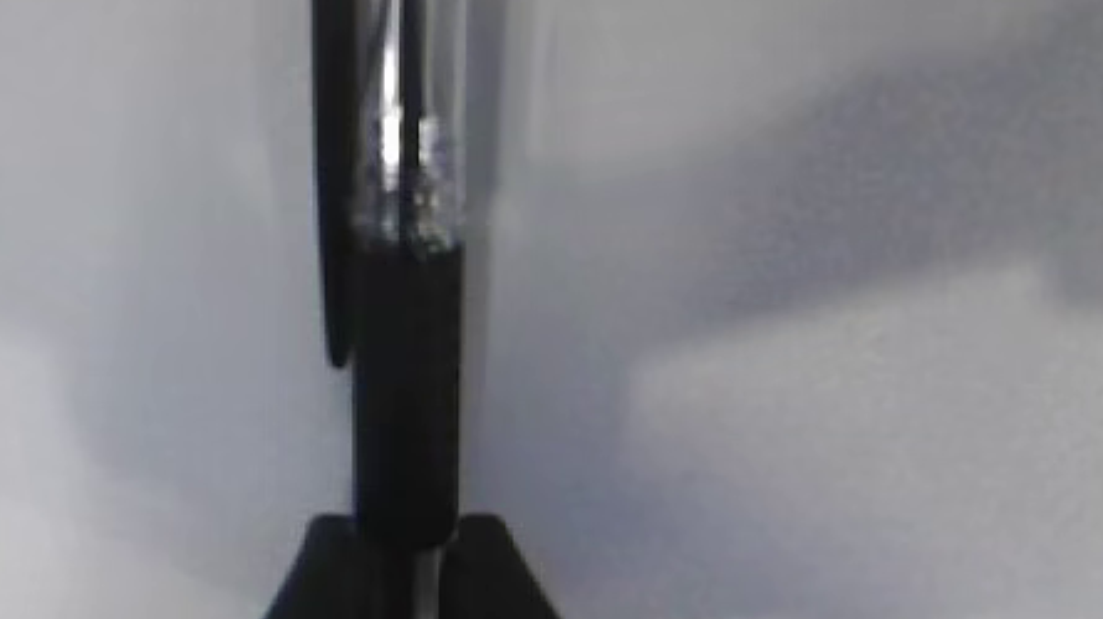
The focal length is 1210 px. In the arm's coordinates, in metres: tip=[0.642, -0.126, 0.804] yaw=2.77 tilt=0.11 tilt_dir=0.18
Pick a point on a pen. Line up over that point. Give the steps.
Pen: pixel (412, 224)
Spot straight below the gripper: (403, 529)
Gap right in the image: about 0.000 m
Gap up in the image: about 0.035 m
Image right, in the arm's axes = (cos(yaw), sin(yaw)) = (cos(2.77), sin(2.77)) = (-0.932, 0.363)
Image up, in the arm's axes = (-sin(yaw), cos(yaw)) = (-0.363, -0.932)
Move = gap right * image right + gap up * image up = 0.000 * (-0.932, 0.363) + 0.035 * (-0.363, -0.932) = (-0.013, -0.033) m
Goal = tip + move = (0.642, -0.126) + (-0.013, -0.033) = (0.629, -0.159) m
Distance to move = sqrt((-0.013)^2 + (-0.033)^2) = 0.035 m
Lined up to begin with (within 0.02 m)? 0.035 >= 0.02, so no
